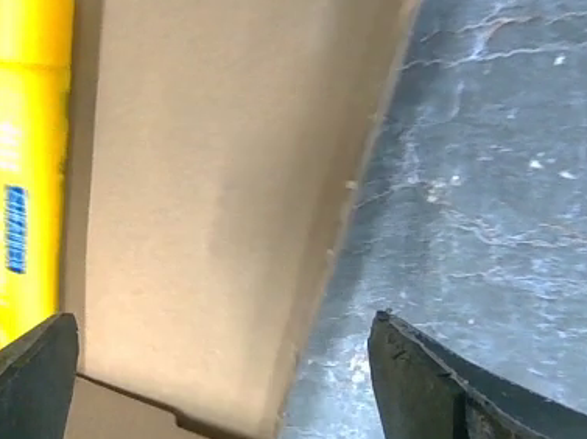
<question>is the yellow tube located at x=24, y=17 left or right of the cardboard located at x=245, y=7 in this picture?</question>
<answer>left</answer>
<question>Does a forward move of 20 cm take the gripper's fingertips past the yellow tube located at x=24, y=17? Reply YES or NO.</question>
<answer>YES</answer>
